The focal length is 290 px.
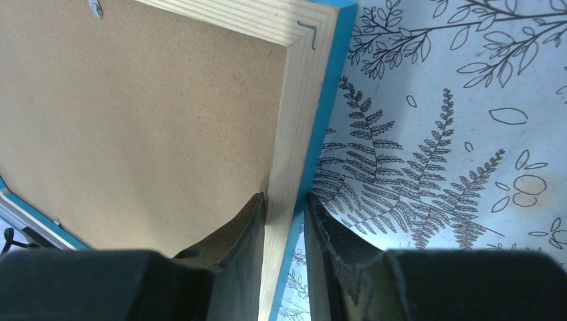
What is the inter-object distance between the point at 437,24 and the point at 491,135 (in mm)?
41

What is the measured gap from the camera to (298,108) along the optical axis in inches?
4.25

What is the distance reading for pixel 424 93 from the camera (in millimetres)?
101

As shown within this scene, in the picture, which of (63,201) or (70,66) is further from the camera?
(63,201)

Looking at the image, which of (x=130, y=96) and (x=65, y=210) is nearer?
(x=130, y=96)

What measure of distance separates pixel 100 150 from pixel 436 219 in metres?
0.22

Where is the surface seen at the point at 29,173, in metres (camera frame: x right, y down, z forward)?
(-0.290, 0.011, 0.323)

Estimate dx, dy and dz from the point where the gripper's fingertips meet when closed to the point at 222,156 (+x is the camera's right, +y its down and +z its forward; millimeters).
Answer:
(-33, -22, 2)

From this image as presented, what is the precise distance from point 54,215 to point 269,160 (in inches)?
14.42

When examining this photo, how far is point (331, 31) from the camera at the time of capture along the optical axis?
88 millimetres

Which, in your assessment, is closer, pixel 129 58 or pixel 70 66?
pixel 129 58

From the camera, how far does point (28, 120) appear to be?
250mm

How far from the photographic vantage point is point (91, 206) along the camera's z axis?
10.98 inches

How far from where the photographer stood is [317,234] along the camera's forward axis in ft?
0.30

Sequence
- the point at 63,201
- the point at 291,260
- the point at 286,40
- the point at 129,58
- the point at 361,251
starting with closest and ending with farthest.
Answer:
1. the point at 361,251
2. the point at 286,40
3. the point at 129,58
4. the point at 291,260
5. the point at 63,201

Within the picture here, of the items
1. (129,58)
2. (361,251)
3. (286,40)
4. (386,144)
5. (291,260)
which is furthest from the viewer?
(291,260)

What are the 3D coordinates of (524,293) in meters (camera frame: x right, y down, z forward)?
(0.025, 0.014, 0.030)

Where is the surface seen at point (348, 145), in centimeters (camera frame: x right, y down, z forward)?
(2.7, -0.8, 12.6)

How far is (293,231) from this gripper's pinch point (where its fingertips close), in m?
0.02

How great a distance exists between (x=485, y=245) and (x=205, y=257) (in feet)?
0.37

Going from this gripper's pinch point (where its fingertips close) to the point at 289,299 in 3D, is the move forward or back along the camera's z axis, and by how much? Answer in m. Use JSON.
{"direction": "forward", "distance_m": 0.063}

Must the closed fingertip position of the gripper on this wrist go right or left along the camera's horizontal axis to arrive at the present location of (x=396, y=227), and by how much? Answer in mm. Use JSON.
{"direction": "right", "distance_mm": 52}

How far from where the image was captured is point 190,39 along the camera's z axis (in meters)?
0.12

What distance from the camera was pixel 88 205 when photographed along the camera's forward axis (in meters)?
0.28

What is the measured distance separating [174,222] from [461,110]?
0.629ft

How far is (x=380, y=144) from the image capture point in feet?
0.39

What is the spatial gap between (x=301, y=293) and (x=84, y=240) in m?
0.30
